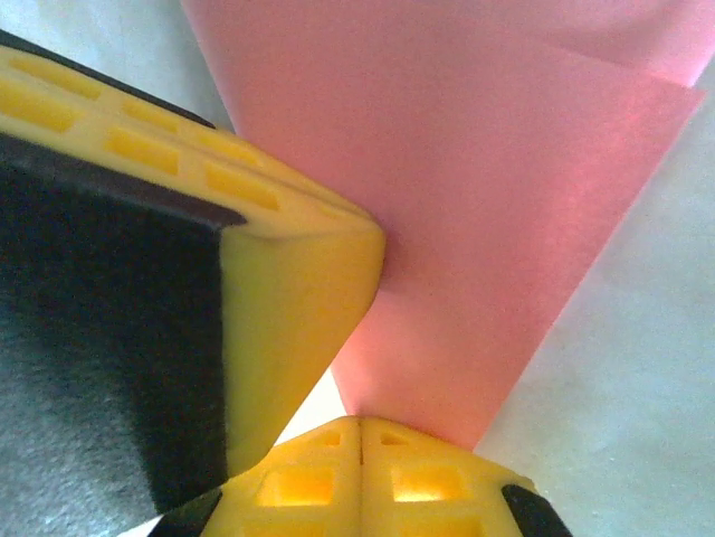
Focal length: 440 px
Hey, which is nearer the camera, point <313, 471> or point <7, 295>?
point <7, 295>
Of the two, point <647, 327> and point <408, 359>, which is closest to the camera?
point <647, 327>
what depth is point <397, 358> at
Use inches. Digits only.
3.3
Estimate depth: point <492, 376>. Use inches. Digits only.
3.0
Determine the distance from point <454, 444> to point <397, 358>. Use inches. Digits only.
0.8
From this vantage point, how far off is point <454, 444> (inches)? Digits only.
3.2
